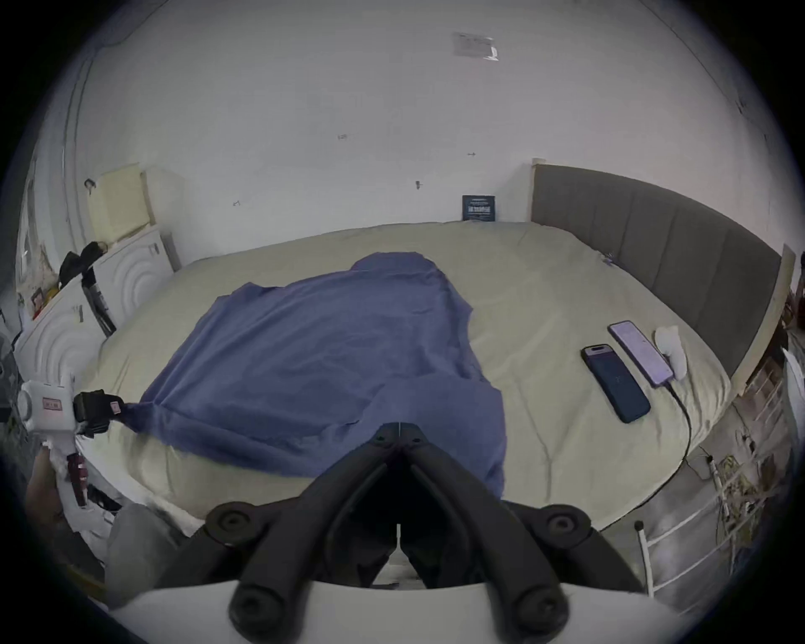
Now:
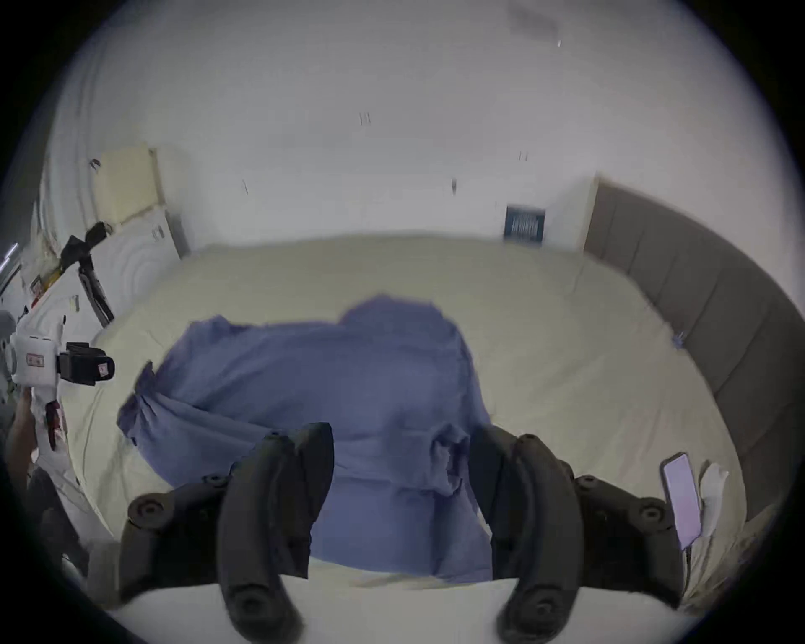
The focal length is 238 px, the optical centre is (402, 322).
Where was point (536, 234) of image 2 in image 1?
[489, 214]
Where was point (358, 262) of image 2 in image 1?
[349, 245]
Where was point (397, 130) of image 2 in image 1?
[368, 143]
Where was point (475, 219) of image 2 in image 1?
[437, 209]
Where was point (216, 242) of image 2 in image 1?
[209, 254]
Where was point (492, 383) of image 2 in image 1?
[462, 289]
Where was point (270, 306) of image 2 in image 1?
[288, 277]
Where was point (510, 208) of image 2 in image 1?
[465, 197]
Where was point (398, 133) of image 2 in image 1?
[369, 145]
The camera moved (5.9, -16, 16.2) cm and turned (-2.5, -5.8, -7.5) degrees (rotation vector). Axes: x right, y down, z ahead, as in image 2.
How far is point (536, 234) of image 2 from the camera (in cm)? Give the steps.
Match in image 1: (489, 214)
Lens distortion: too large to triangulate
Estimated depth ~ 87.4 cm
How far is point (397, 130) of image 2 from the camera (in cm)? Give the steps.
Match in image 1: (368, 143)
Lens distortion: too large to triangulate
Estimated depth ~ 70.4 cm
